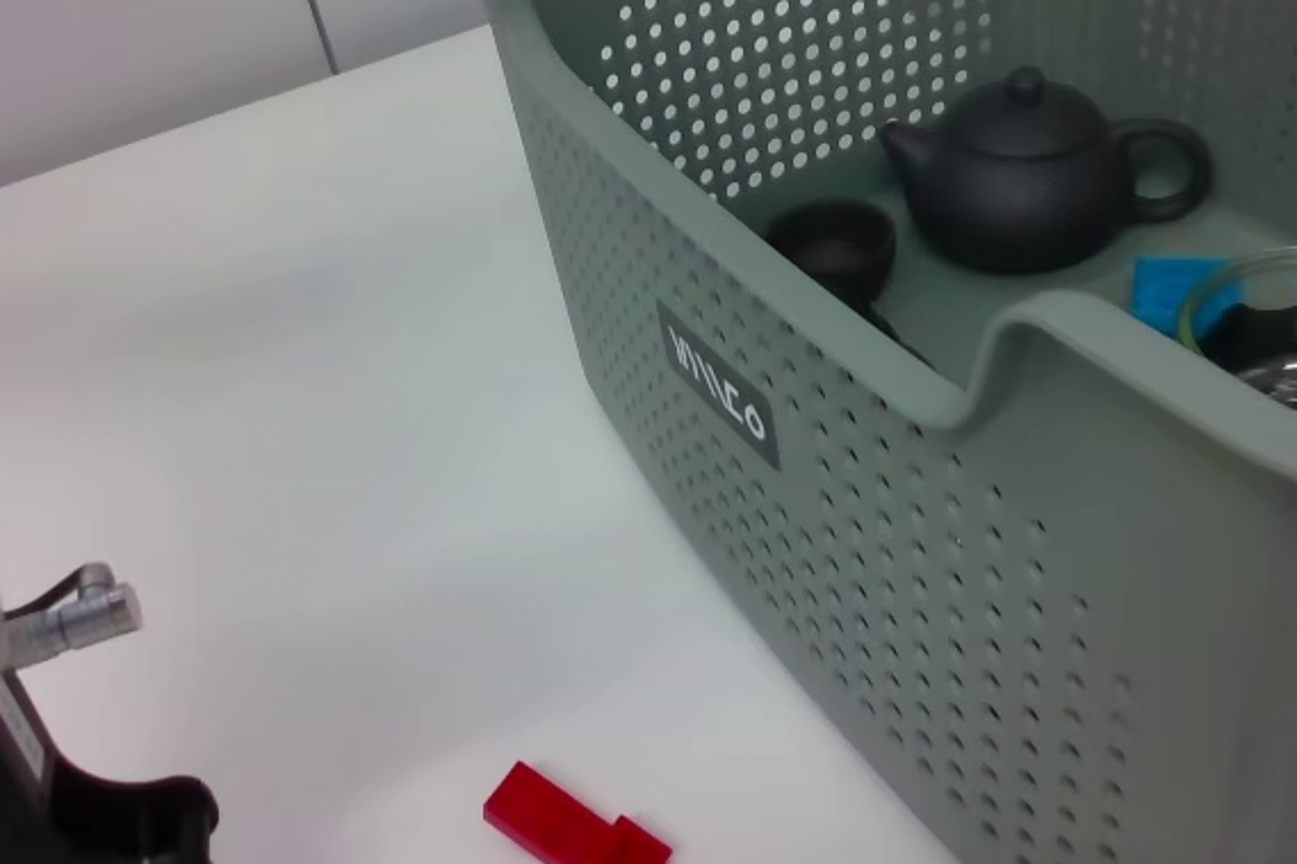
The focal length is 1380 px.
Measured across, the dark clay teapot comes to 9 cm.
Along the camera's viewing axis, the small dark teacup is 51 cm out.
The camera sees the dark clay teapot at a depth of 48 cm.
